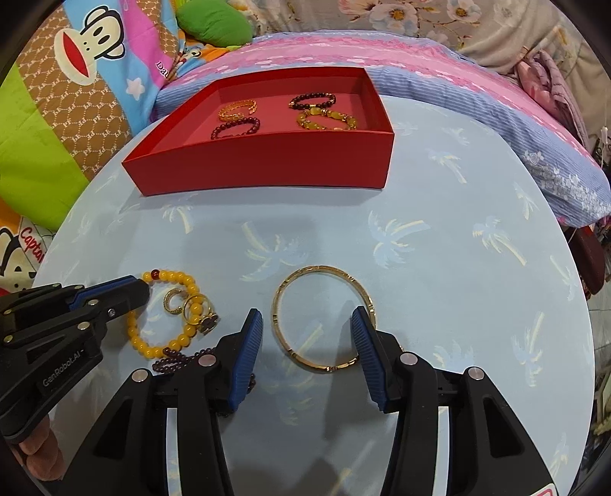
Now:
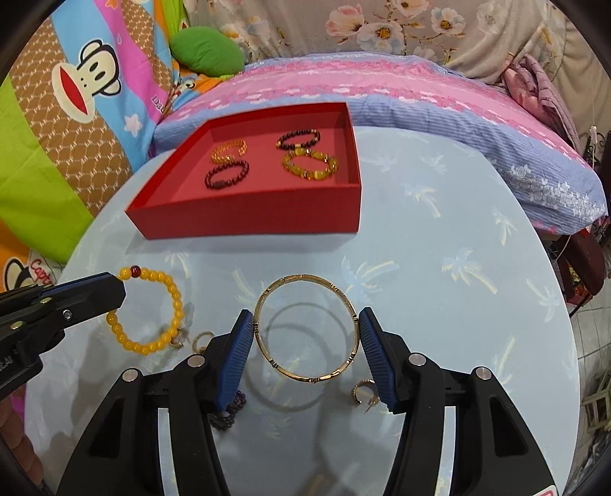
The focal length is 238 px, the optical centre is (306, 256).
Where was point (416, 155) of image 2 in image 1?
[436, 125]
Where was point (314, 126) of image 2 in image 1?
[329, 91]
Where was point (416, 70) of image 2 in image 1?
[430, 52]
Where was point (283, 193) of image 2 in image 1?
[307, 136]
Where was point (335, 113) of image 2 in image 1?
[352, 78]
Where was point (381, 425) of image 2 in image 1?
hidden
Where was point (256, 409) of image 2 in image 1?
[270, 389]
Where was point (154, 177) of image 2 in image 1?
[156, 130]
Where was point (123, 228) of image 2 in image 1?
[119, 187]
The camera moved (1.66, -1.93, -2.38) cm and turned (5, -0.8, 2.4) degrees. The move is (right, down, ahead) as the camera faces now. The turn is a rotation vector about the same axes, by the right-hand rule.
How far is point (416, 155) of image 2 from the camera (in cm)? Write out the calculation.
Match in image 1: (436, 125)
Lens distortion: too large to triangulate
Depth by eye: about 27.3 cm
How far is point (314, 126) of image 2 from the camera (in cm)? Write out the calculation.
Match in image 1: (329, 91)
Lens distortion: too large to triangulate
Depth by eye: about 34.1 cm
